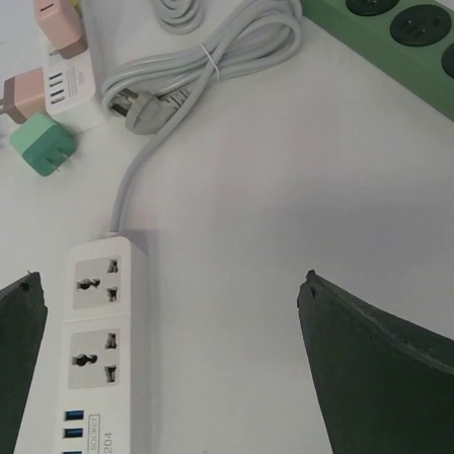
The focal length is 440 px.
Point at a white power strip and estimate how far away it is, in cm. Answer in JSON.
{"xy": [102, 447], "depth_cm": 24.2}
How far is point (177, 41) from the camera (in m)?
0.404
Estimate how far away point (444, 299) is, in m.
0.245
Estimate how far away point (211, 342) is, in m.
0.277
